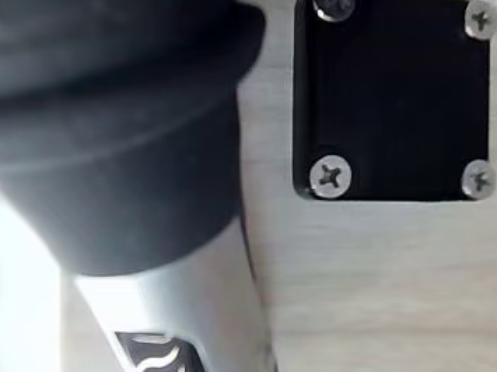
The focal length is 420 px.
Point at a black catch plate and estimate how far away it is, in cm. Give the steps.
Location: (391, 81)
Edges: (294, 90), (488, 93)
Span in pixels = √((488 - 294)² + (93 - 90)²) = 194 px
Physical span ≈ 4.6 cm
Depth = focal length · physical span / span in pixels = 420 · 4.6 / 194 = 10.0 cm
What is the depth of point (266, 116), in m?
0.094
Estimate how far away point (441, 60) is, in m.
0.096
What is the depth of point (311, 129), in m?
0.090
